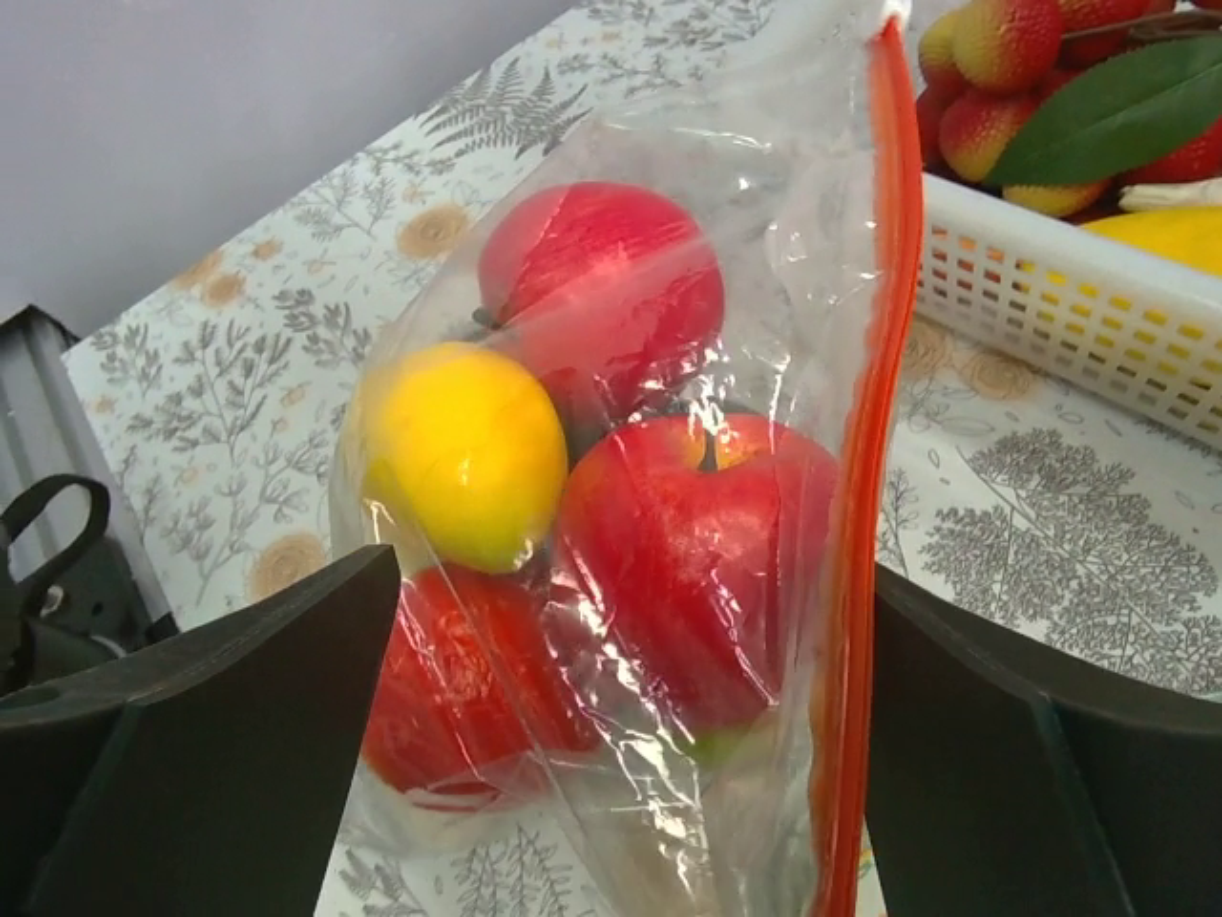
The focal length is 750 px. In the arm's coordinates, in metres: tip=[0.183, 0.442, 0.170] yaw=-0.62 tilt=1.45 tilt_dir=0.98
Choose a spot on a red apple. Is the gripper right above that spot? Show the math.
Red apple: pixel (600, 276)
Where the gripper would land: (639, 624)
Gap right in the picture: about -0.007 m
Gap up in the picture: about 0.107 m
Picture right, in the arm's axes = (cos(yaw), sin(yaw)) = (cos(-0.62), sin(-0.62)) = (0.814, -0.581)
Picture up, in the arm's axes = (-sin(yaw), cos(yaw)) = (0.581, 0.814)
Move = gap right * picture right + gap up * picture up = -0.007 * (0.814, -0.581) + 0.107 * (0.581, 0.814) = (0.056, 0.091) m
New position = tip + move = (0.183, 0.442) + (0.056, 0.091) = (0.239, 0.533) m
Length of the move = sqrt(0.056^2 + 0.091^2) = 0.107 m
Lined up (within 0.02 m)? 0.107 >= 0.02, so no
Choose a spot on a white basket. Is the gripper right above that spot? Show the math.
White basket: pixel (1117, 319)
Where the gripper would land: (639, 624)
Gap right in the picture: about 0.154 m
Gap up in the picture: about 0.108 m
Picture right, in the arm's axes = (cos(yaw), sin(yaw)) = (cos(-0.62), sin(-0.62)) = (0.814, -0.581)
Picture up, in the arm's axes = (-sin(yaw), cos(yaw)) = (0.581, 0.814)
Move = gap right * picture right + gap up * picture up = 0.154 * (0.814, -0.581) + 0.108 * (0.581, 0.814) = (0.188, -0.002) m
New position = tip + move = (0.183, 0.442) + (0.188, -0.002) = (0.371, 0.440) m
Length of the move = sqrt(0.188^2 + (-0.002)^2) = 0.188 m
Lined up (within 0.02 m)? 0.188 >= 0.02, so no
